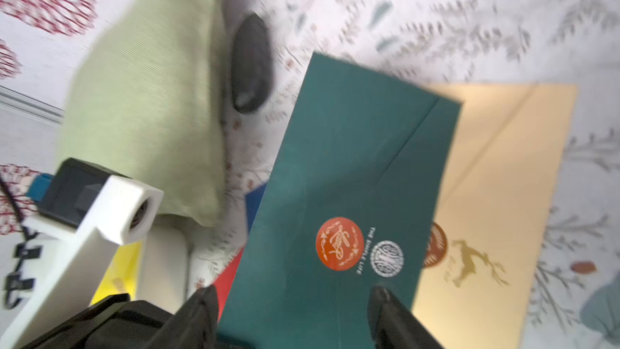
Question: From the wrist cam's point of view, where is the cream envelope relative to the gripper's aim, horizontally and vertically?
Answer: 13.8 centimetres right, then 3.8 centimetres up

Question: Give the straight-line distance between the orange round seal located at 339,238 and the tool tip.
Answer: 5.3 centimetres

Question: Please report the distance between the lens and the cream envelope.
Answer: 15.2 centimetres

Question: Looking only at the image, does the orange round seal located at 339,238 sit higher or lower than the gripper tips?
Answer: higher

